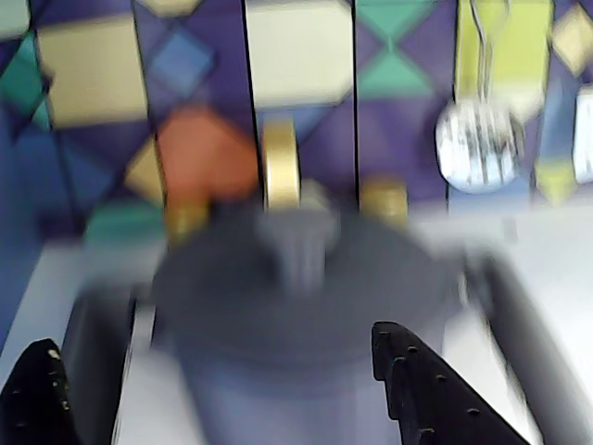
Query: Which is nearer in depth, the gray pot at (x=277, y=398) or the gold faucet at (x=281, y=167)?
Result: gray pot
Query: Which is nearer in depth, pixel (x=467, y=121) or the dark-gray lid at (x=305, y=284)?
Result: dark-gray lid at (x=305, y=284)
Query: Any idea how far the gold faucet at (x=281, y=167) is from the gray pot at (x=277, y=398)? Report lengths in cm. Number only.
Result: 12.5
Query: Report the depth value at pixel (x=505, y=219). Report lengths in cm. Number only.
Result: 37.1
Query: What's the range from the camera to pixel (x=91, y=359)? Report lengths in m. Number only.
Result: 0.278
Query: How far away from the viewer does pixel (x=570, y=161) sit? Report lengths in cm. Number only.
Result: 36.8
